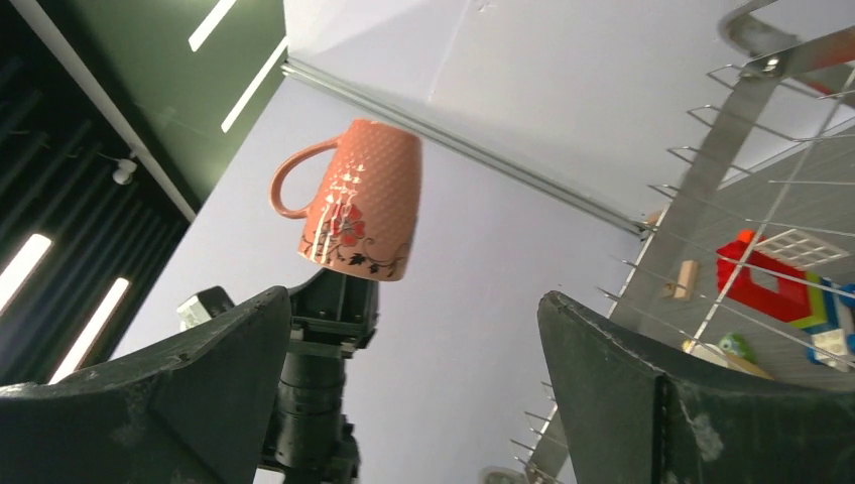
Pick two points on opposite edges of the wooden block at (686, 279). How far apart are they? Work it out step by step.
Real span ≈ 7.7 cm
Endpoints: (681, 299), (691, 260)
Apparent span = √((691 - 681)² + (299 - 260)²) = 40 px
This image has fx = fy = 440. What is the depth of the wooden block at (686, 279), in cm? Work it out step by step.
Distance = focal length · real span / apparent span = 440 · 7.7 / 40 = 84.7 cm
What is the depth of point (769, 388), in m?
0.066
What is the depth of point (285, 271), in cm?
86.4
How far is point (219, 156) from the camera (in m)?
2.311
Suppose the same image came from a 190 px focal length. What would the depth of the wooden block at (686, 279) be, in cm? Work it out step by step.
Distance = focal length · real span / apparent span = 190 · 7.7 / 40 = 36.6 cm
